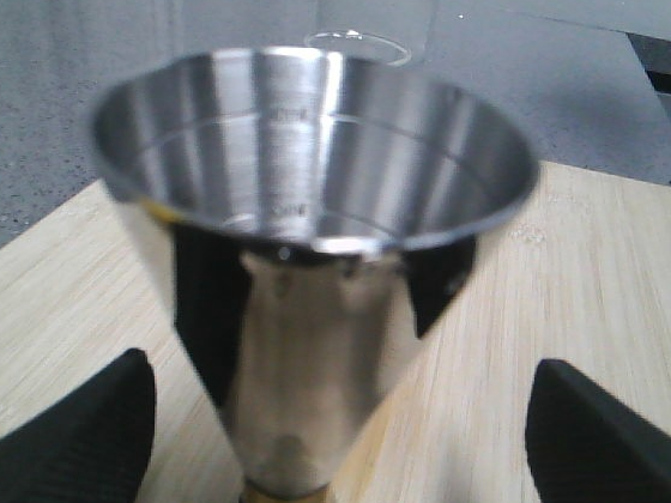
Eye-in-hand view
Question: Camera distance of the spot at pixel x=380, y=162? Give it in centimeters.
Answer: Estimated at 11.4 centimeters.

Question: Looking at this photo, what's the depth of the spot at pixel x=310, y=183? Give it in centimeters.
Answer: Around 11.7 centimeters.

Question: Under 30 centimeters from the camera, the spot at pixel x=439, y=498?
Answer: Yes

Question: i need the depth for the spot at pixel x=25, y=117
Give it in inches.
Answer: I'd estimate 13.5 inches.

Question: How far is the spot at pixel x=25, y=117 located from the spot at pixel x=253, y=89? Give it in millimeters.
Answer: 296 millimeters or so.

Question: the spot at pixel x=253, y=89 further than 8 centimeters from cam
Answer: Yes

